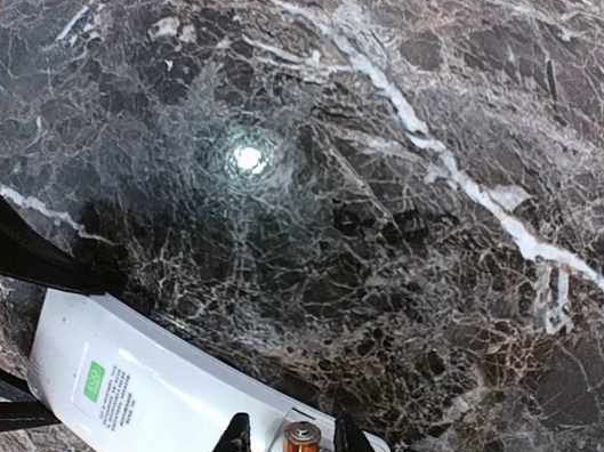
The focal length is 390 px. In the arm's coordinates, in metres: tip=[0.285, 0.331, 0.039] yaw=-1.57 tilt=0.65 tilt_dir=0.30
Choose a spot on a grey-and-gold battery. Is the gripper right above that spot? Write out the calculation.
Grey-and-gold battery: pixel (303, 435)
Going straight down, the gripper lands at: (295, 425)
Offset right in the picture ≈ 0.002 m
Offset up in the picture ≈ -0.002 m
Picture right, in the arm's axes = (cos(yaw), sin(yaw)) = (cos(-1.57), sin(-1.57)) = (0.001, -1.000)
Picture up, in the arm's axes = (-sin(yaw), cos(yaw)) = (1.000, 0.001)
Move = offset right · picture right + offset up · picture up = 0.002 · (0.001, -1.000) + (-0.002) · (1.000, 0.001) = (-0.002, -0.002) m
New position = tip + move = (0.285, 0.331) + (-0.002, -0.002) = (0.283, 0.329) m
Length of the move = √((-0.002)² + (-0.002)²) = 0.003 m
Lined up (within 0.02 m)? 0.003 < 0.02, so yes
